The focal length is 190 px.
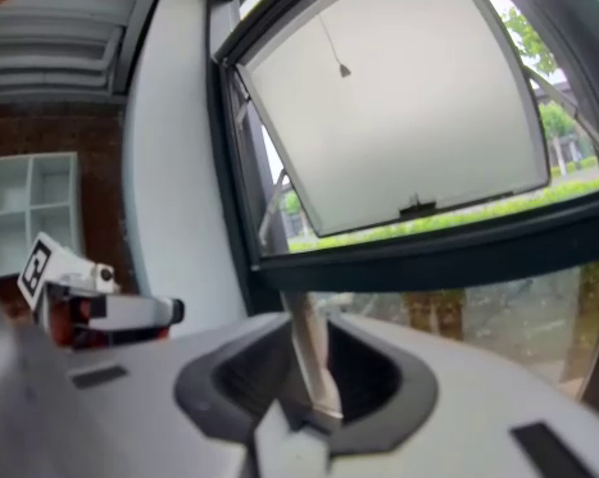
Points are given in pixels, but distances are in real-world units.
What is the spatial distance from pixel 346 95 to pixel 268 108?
32.5cm

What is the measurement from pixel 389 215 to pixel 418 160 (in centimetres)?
19.9

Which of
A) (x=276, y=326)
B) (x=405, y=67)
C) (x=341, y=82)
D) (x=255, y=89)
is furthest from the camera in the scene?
(x=255, y=89)

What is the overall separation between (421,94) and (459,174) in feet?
0.831

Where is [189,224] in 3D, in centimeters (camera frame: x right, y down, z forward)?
(-30.8, -3.5, 49.6)

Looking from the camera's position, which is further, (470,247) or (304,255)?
(304,255)

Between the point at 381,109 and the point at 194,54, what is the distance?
75.4cm

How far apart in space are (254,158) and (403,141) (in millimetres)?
498

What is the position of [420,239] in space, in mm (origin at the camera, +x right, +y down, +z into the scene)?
(200, 3, 290)

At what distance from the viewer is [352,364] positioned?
0.295 ft

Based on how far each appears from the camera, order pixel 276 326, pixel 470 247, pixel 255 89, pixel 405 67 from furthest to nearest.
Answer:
1. pixel 255 89
2. pixel 405 67
3. pixel 470 247
4. pixel 276 326

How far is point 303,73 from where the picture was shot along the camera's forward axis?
1.696 feet

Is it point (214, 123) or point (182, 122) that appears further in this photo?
point (214, 123)

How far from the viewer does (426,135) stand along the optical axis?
17.18 inches

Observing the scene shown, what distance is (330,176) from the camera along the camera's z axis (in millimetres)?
672

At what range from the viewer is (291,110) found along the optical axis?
24.22 inches

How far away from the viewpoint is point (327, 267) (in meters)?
0.406

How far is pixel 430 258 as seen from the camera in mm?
274

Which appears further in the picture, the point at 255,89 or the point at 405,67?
the point at 255,89

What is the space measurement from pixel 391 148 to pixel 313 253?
399 millimetres

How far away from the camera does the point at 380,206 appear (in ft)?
2.040

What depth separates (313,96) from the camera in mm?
546

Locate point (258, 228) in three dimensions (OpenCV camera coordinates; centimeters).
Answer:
(-12.8, -3.1, 59.1)
